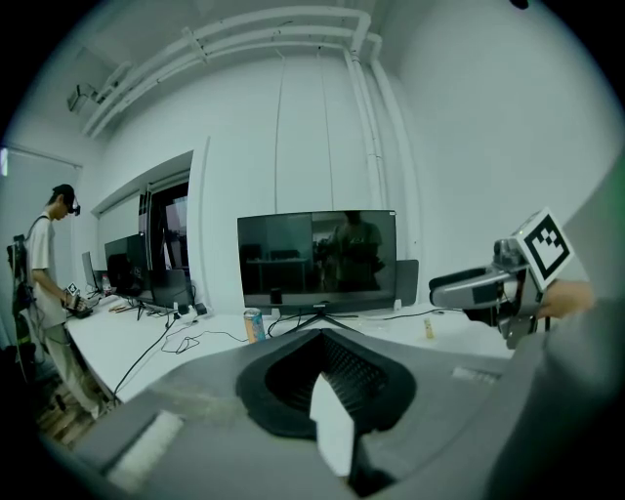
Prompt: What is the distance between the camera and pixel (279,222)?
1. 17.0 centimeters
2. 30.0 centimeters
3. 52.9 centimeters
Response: 3. 52.9 centimeters

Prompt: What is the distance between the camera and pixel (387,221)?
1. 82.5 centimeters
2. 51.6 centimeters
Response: 2. 51.6 centimeters

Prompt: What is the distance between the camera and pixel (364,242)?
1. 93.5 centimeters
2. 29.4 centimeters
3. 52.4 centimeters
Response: 3. 52.4 centimeters

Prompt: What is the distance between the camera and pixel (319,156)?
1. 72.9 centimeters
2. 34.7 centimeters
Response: 1. 72.9 centimeters

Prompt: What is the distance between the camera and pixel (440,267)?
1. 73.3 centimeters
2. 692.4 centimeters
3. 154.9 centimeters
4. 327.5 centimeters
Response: 1. 73.3 centimeters

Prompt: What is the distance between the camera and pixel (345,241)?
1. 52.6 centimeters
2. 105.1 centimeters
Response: 1. 52.6 centimeters

